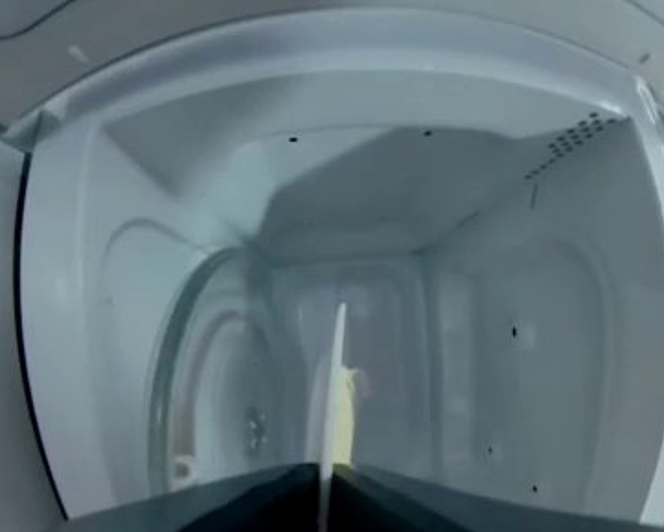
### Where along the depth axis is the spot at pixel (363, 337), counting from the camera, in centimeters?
I'd estimate 28.9 cm.

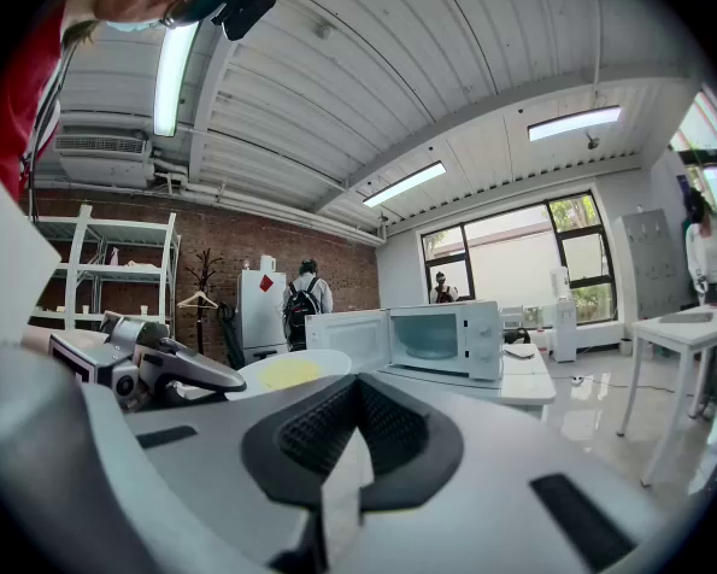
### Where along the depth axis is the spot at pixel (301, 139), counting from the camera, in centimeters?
I'd estimate 148.4 cm.

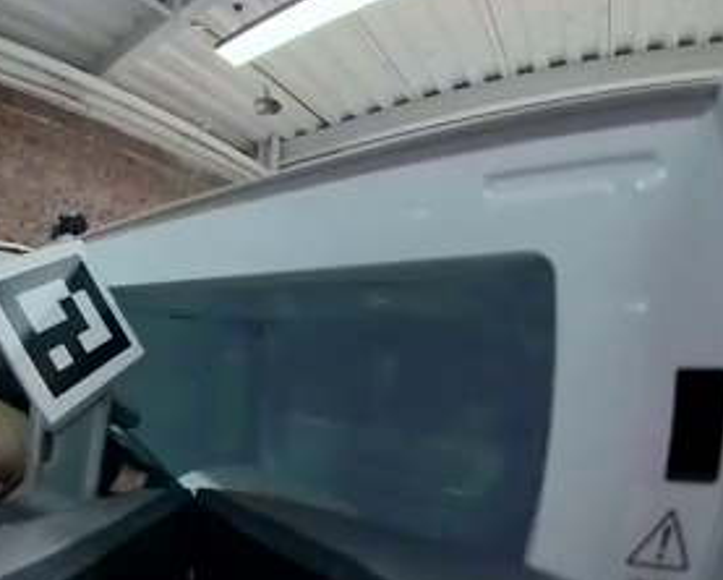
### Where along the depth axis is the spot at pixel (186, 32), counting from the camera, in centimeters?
I'd estimate 185.2 cm.

